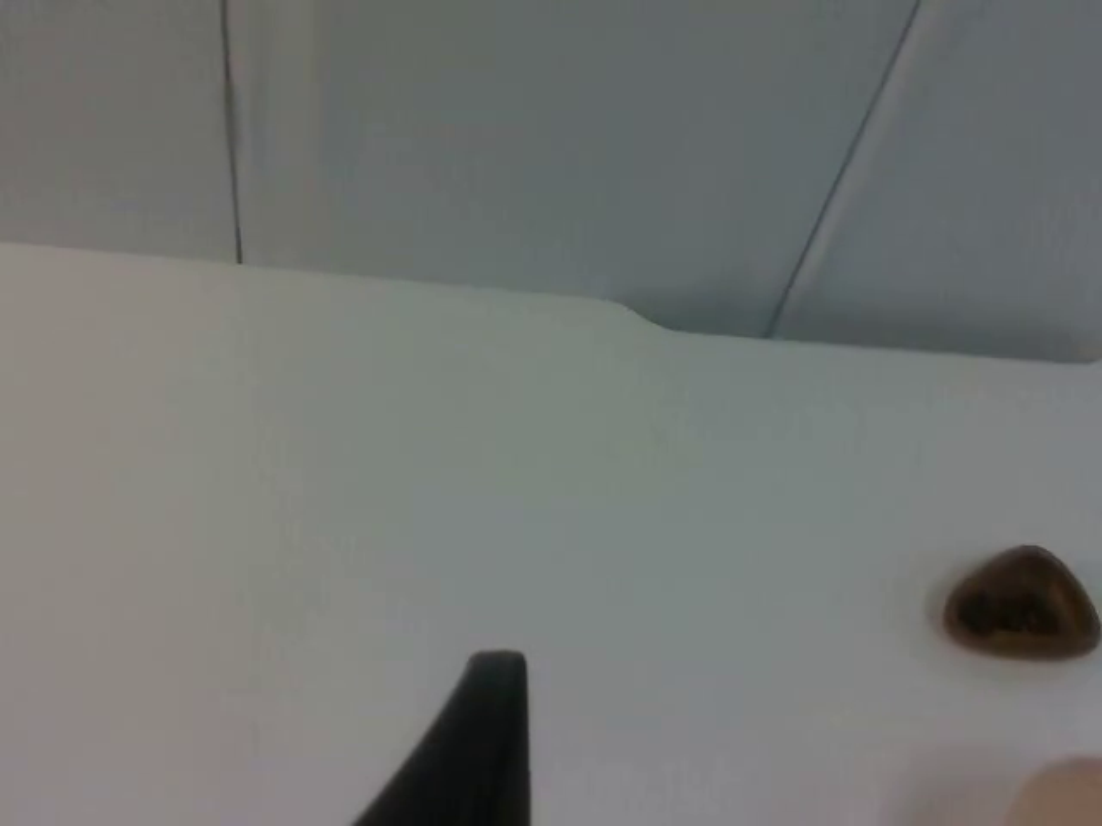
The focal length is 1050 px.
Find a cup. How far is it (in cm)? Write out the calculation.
Pixel: (1020, 603)
Edges: (1021, 546), (1021, 659)
Size in pixels = 659 − 546 = 113 px
Real size ≈ 7.1 cm
Distance = focal length × real size / size in pixels = 1050 × 7.1 / 113 = 66.0 cm
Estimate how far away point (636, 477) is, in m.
0.667
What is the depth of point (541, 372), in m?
0.714
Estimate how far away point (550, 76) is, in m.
0.624
